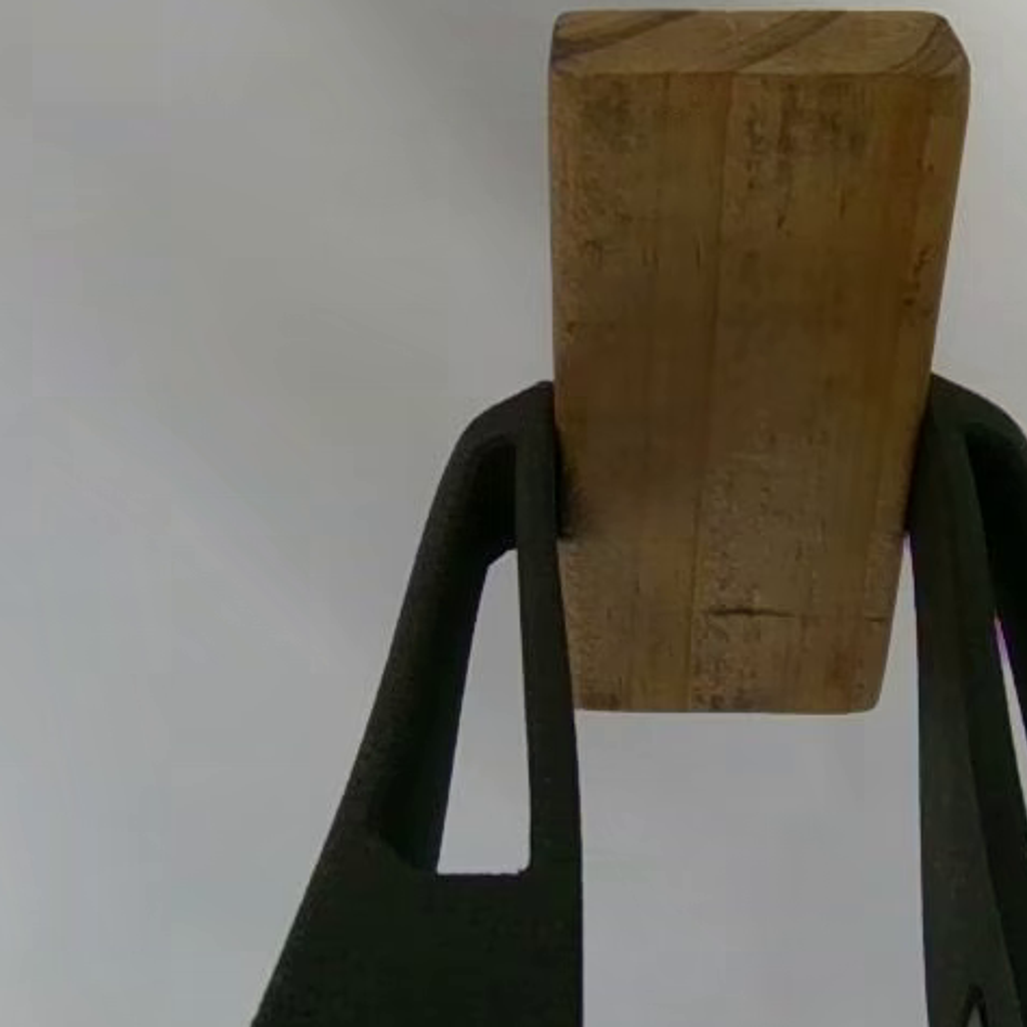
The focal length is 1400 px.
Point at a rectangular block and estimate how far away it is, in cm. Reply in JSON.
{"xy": [755, 128], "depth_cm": 11.6}
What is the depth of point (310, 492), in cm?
24.9
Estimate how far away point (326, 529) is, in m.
0.252
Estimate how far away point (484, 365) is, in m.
0.239
